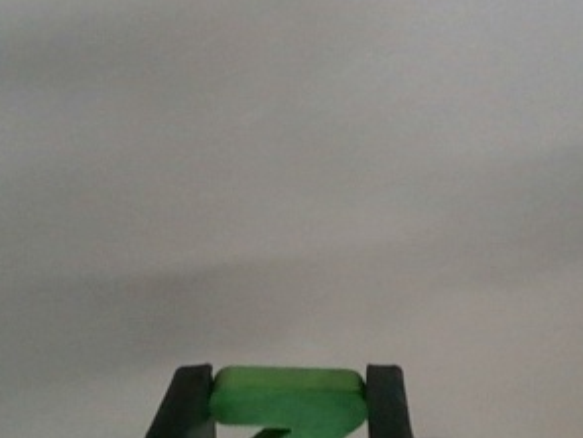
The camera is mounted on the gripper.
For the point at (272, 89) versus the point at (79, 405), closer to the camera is the point at (272, 89).
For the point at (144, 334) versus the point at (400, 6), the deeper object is the point at (144, 334).
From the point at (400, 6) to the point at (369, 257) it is 0.08 m.
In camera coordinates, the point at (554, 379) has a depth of 0.27 m.
